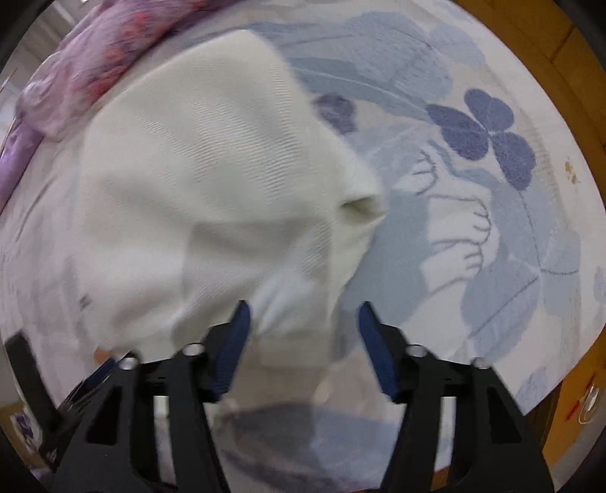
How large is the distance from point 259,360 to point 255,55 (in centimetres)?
27.1

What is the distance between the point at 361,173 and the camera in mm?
175

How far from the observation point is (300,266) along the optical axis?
0.539 ft

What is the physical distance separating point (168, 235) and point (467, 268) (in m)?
0.269

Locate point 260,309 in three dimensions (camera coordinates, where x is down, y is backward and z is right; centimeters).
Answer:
(4.7, -16.7, -3.1)

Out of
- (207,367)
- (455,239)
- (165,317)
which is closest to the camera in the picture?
(207,367)

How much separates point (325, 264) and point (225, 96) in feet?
0.508

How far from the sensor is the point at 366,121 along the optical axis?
218mm

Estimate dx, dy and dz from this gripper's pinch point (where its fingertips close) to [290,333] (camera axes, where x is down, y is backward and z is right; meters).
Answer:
(0.031, -0.044, -0.009)

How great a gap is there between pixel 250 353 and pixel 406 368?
15.5 centimetres

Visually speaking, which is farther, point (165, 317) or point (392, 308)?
point (392, 308)

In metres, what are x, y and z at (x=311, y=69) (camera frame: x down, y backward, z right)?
(-0.227, -0.237, 0.012)

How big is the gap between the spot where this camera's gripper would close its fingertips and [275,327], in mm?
53

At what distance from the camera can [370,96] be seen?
0.222m

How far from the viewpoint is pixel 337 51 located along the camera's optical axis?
0.785ft

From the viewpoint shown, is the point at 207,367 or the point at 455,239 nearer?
the point at 207,367

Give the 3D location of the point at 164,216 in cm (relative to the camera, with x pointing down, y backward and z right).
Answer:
(-2.4, -15.9, -10.7)

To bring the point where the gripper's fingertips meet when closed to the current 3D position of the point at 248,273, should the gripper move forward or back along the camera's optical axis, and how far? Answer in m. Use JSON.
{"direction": "forward", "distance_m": 0.036}

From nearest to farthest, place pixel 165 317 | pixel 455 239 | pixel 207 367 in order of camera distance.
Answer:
pixel 207 367 < pixel 165 317 < pixel 455 239

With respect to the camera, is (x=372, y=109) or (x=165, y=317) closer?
(x=165, y=317)

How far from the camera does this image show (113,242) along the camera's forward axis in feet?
0.511

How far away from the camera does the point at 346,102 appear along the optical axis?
224 mm

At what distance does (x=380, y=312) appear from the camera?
193 mm

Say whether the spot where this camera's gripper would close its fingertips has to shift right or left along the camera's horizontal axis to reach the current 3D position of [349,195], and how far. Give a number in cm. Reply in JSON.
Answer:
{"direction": "right", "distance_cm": 3.3}

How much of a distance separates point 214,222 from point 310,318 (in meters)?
0.100

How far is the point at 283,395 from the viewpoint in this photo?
7.46 inches

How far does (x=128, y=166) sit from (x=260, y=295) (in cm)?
16.5
